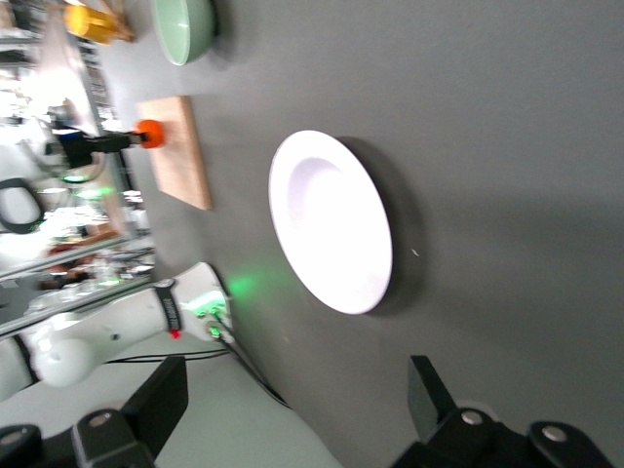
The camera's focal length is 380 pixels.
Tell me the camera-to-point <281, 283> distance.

648 mm

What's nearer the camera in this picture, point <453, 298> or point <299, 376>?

point <453, 298>

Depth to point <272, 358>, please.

794 mm

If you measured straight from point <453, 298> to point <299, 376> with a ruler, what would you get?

439 mm

